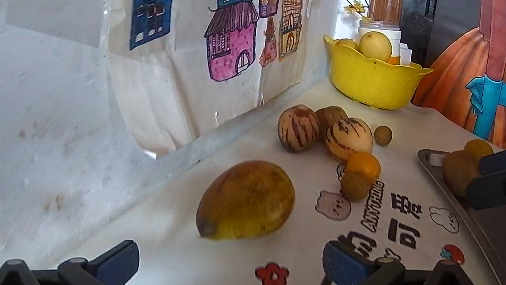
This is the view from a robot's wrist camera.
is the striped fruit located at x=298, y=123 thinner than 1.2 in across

No.

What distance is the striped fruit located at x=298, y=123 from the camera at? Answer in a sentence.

Measured from the camera, the striped fruit located at x=298, y=123 is 11.5 in away.

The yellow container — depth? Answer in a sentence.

From the viewpoint of this photo, the yellow container is 16.8 in away.

